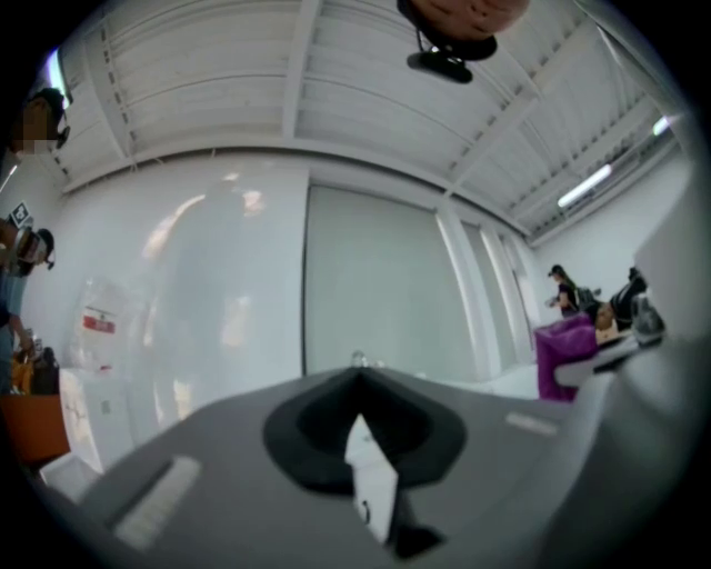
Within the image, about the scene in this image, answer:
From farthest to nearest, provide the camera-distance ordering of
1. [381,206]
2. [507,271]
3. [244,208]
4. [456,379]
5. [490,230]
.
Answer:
[490,230], [507,271], [381,206], [456,379], [244,208]

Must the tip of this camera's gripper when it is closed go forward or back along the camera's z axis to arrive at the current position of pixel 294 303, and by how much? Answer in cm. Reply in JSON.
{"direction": "forward", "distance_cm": 78.2}

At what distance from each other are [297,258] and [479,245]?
8.391 feet

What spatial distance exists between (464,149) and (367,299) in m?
2.08

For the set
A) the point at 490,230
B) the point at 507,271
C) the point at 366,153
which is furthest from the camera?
the point at 490,230

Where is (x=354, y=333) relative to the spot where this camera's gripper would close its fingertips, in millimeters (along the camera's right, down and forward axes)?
(-21, 281, 1006)

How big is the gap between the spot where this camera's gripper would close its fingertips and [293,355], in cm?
82.1

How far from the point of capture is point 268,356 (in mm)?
751

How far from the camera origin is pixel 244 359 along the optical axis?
0.71 metres

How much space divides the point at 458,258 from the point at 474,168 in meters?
1.12

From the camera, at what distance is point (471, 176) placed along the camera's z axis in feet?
5.71

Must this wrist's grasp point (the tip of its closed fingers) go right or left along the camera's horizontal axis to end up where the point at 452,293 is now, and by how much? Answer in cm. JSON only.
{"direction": "right", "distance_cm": 97.6}

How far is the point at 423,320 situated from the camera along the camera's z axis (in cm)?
134.0

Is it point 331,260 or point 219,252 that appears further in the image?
point 331,260

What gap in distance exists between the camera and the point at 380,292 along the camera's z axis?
1.30 meters

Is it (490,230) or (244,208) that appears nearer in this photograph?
(244,208)

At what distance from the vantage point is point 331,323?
1.09m

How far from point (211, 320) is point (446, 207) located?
2.50 m

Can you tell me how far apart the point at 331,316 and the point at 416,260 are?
98.2 cm

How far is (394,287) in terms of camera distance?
4.477 ft

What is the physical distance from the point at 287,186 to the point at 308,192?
0.939 feet

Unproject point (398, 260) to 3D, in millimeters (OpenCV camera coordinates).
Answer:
(376, -224, 1482)

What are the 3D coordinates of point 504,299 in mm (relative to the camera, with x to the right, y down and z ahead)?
(2101, 203, 1911)

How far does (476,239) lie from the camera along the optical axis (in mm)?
2188

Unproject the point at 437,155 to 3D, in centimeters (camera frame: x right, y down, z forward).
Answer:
(92.7, -150.7, 153.0)

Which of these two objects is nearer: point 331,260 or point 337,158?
point 331,260

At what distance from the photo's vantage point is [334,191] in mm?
1540
